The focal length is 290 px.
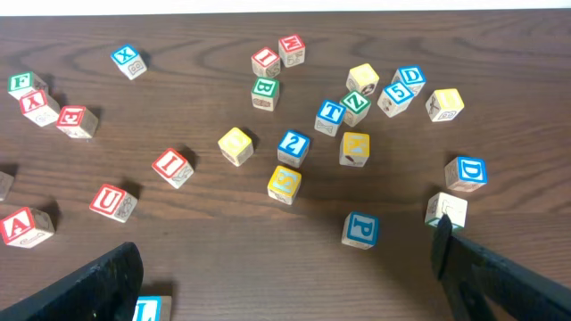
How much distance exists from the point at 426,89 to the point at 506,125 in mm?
115

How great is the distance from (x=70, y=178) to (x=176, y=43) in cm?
25.0

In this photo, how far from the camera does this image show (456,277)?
0.081 m

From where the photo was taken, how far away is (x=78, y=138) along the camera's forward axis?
0.380 metres

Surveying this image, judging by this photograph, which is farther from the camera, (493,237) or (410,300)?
(493,237)

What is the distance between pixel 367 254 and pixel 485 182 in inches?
6.09

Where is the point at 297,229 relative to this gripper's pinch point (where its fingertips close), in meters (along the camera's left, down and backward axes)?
(-0.017, 0.045, -0.234)

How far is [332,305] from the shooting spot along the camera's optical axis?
29.5cm

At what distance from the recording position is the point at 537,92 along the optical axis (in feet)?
1.365

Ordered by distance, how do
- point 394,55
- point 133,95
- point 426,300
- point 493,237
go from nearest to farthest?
point 426,300
point 493,237
point 133,95
point 394,55

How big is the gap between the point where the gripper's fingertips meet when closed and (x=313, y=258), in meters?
0.235

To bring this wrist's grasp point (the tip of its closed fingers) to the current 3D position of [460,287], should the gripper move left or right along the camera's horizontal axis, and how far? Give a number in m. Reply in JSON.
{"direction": "right", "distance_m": 0.050}

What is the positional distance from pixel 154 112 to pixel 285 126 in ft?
0.593

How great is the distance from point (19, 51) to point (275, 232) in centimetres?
49.2

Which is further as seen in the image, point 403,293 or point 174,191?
point 174,191

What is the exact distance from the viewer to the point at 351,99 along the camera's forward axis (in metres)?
0.370

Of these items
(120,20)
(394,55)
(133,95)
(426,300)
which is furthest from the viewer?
(120,20)

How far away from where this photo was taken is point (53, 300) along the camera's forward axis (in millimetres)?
61

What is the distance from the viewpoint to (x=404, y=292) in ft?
0.982

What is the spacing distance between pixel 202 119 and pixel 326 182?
185 millimetres

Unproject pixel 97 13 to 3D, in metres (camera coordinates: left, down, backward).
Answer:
(0.313, -0.246, -0.485)

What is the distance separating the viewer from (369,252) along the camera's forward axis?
317mm

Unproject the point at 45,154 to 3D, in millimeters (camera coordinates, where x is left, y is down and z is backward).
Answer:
(307, -6, -370)

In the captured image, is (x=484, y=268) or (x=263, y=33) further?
(x=263, y=33)

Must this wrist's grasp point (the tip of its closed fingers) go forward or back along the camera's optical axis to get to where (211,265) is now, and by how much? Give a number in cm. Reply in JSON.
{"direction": "forward", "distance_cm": 21.7}

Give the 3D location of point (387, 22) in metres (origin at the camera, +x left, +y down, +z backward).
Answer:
(-0.175, -0.227, -0.479)

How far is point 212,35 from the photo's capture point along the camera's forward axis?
46.5 cm
